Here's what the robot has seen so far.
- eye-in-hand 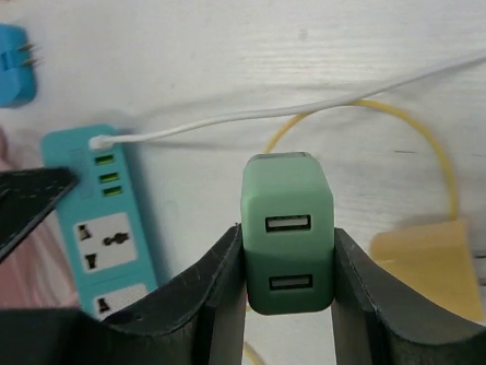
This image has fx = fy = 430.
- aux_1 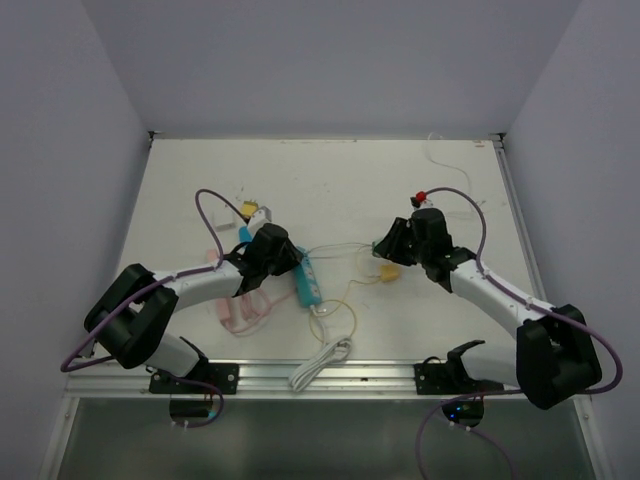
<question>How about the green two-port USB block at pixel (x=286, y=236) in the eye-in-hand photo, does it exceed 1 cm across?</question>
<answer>yes</answer>
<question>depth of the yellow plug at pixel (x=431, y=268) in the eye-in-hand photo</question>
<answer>About 18 cm.</answer>
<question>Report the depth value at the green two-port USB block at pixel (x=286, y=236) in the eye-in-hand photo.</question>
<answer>Somewhere near 12 cm.</answer>
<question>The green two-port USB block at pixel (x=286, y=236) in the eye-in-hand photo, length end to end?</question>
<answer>I make the green two-port USB block at pixel (x=286, y=236) in the eye-in-hand photo about 5 cm.</answer>
